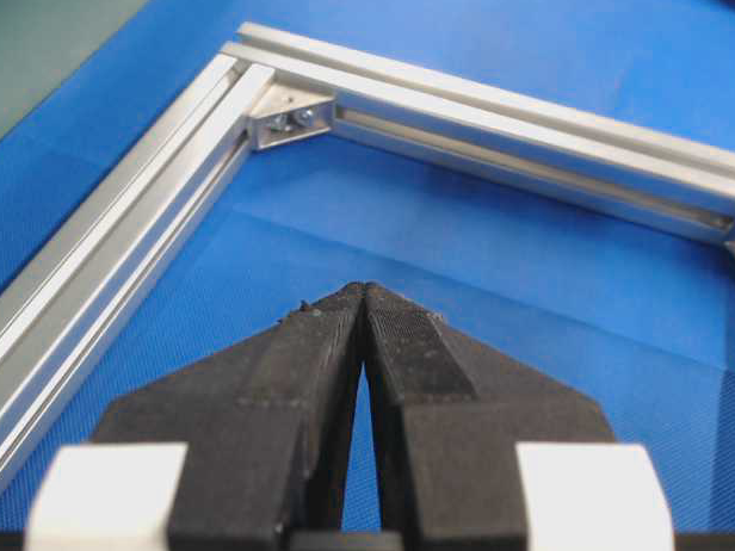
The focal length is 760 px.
Point <677, 150> sits 0.343 metres from the camera.
The vector from the corner bracket located at <290, 117> to point <664, 280> has a length of 0.186 metres.
Along the camera's viewing axis, the corner bracket located at <290, 117> is 0.366 metres out.
The estimated distance from point <649, 301> to point <527, 186> is 0.077 metres.
Between point <382, 81> and point <649, 301>, the greater distance from the camera belongs to point <382, 81>.
Point <167, 248> lies at roughly 0.312 metres from the camera.
Checking point <527, 186> against point <572, 33>, the one with less depth is point <527, 186>.
Point <664, 280> sits 0.324 metres from the camera.
